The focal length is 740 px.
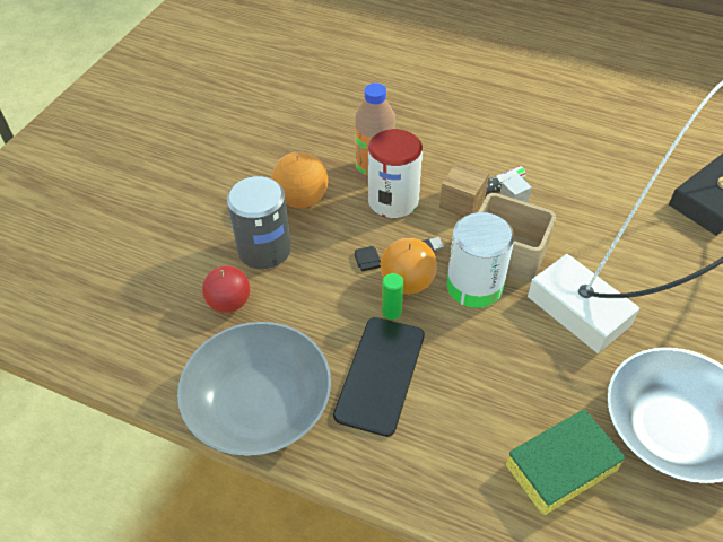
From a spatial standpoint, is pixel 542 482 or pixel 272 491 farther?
pixel 272 491

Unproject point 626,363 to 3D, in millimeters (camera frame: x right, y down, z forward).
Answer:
(309, 107, 859)

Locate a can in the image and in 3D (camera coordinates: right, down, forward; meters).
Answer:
[479,259], at (0.141, -0.014, 0.878)

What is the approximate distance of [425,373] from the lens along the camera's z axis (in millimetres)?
897

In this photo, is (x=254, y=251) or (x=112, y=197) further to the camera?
(x=112, y=197)

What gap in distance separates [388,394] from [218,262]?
0.312m

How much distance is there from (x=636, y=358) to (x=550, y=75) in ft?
1.975

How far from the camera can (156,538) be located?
1.393m

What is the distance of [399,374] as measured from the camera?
88.7 cm

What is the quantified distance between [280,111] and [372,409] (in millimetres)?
577

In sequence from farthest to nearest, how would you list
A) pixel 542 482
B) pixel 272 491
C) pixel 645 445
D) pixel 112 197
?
pixel 272 491 > pixel 112 197 > pixel 645 445 > pixel 542 482

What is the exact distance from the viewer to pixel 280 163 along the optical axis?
3.402ft

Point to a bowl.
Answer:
[671,411]

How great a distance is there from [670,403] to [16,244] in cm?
88.7

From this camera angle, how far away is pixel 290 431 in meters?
0.834

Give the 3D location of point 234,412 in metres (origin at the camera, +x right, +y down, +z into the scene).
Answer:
(-0.149, 0.166, 0.861)

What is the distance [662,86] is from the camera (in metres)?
1.251

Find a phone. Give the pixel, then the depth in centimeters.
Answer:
(380, 377), 88.4 centimeters

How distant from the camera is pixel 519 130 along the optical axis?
118.2 centimetres

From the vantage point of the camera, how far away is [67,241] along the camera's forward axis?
1.039 metres
